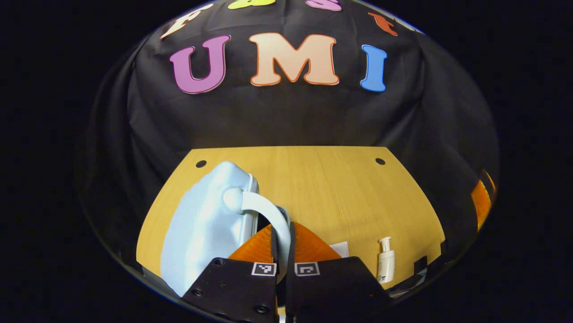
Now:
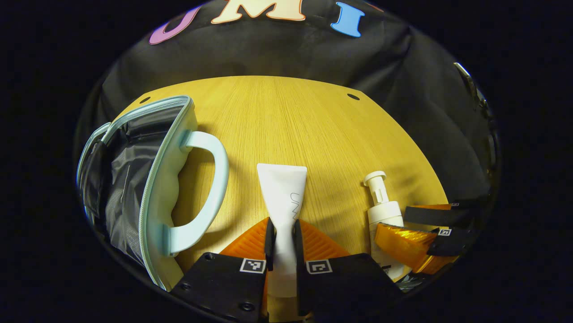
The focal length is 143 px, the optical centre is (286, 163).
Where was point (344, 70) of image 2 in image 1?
[373, 130]
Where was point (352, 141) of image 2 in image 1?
[375, 235]
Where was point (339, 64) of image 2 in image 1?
[365, 126]
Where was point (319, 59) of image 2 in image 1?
[348, 125]
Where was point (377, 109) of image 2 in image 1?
[401, 176]
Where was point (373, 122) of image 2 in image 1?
[396, 201]
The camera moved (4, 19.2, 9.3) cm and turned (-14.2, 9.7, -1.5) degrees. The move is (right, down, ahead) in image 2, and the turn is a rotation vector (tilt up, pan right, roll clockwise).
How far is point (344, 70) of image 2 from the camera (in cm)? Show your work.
Same point in image 1: (373, 130)
Lens distortion: too large to triangulate
Depth by eye ≈ 52.1 cm
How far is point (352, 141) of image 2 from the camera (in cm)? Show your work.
Same point in image 1: (375, 235)
Lens distortion: too large to triangulate
Depth by eye ≈ 26.8 cm
